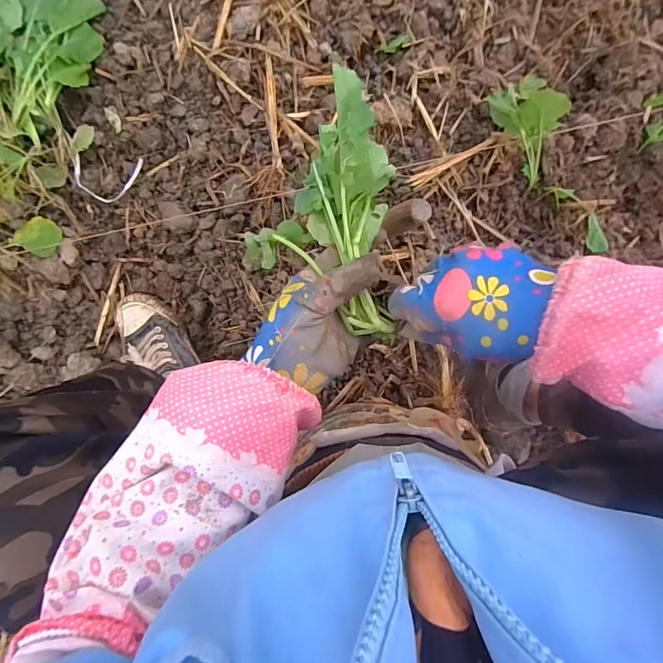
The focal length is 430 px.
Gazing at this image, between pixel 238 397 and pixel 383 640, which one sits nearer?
pixel 383 640

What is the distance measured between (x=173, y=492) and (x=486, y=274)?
0.748ft

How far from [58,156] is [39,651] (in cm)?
58.3

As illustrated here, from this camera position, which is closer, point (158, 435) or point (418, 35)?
point (158, 435)

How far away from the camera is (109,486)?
0.261 m

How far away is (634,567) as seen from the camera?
165 mm

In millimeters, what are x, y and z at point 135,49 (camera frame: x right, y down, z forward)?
(-260, -373, 539)

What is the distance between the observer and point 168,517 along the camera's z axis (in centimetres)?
24.8

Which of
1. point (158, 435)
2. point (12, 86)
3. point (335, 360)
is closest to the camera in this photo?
point (158, 435)

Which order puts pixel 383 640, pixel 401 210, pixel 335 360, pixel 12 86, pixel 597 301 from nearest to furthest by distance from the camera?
1. pixel 383 640
2. pixel 597 301
3. pixel 335 360
4. pixel 401 210
5. pixel 12 86

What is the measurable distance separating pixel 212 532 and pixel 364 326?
159 millimetres

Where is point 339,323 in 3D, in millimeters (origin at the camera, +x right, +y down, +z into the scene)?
(5, -6, 305)

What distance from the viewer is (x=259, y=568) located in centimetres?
17.6

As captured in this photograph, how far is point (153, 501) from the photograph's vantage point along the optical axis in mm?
251

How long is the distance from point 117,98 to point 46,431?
1.593ft

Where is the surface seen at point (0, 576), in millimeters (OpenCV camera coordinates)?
(-195, 144, 242)

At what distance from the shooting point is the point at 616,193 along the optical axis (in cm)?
64.1

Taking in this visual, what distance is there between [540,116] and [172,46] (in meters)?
0.469

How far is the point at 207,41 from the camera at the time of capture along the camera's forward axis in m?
0.530

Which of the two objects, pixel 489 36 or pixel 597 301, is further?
pixel 489 36

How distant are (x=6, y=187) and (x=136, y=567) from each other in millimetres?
535

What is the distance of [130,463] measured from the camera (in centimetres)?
25.9

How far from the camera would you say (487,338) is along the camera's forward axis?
0.250 metres
